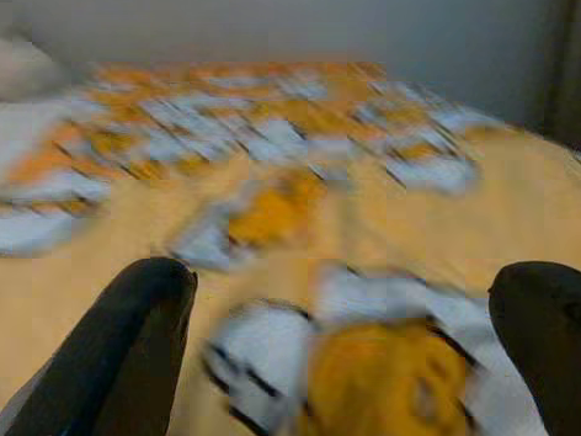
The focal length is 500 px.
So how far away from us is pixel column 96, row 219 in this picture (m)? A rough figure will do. About 0.49 meters
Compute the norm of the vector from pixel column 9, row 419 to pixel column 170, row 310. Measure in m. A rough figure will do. About 0.03 meters
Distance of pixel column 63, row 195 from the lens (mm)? About 577 millimeters
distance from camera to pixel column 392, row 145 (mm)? About 646 millimeters
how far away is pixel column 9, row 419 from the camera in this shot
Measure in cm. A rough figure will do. About 6 centimeters
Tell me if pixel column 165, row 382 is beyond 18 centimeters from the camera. No
